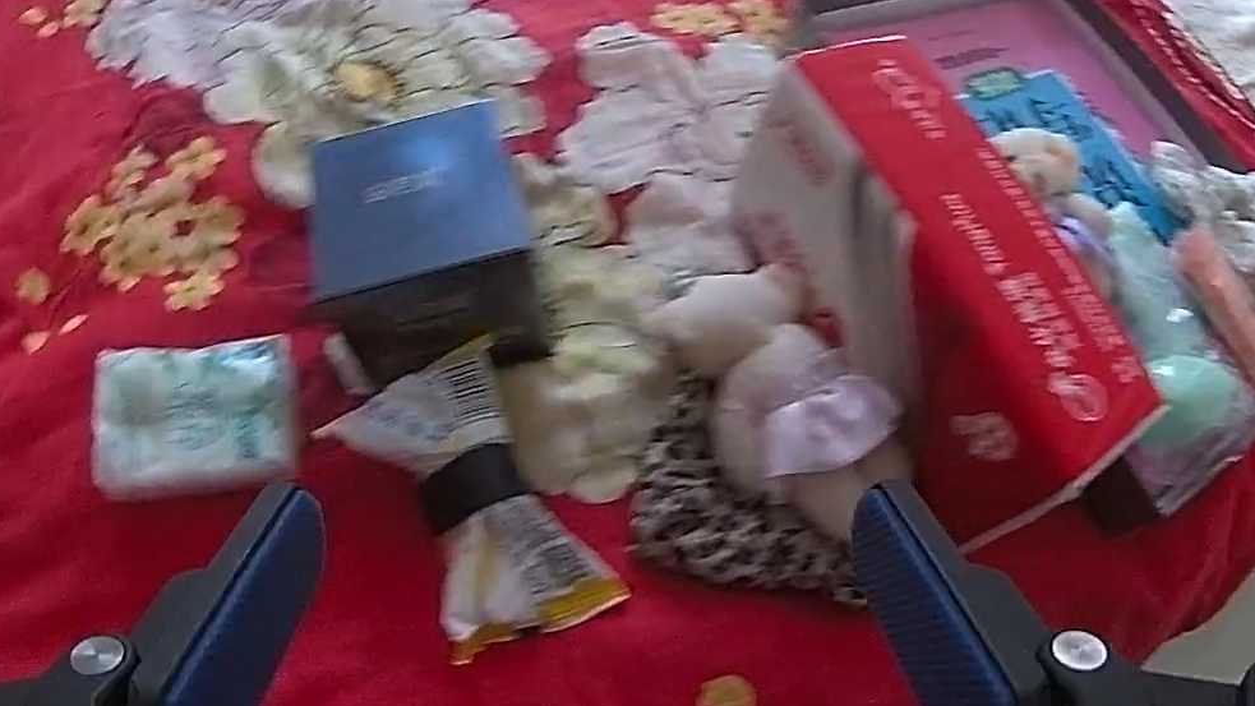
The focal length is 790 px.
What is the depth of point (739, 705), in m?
0.230
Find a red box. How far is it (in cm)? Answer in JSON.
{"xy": [931, 258], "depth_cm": 23.3}
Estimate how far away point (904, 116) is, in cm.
26.2
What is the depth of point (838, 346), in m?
0.282
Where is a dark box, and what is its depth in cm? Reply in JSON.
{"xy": [420, 224], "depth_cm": 25.8}
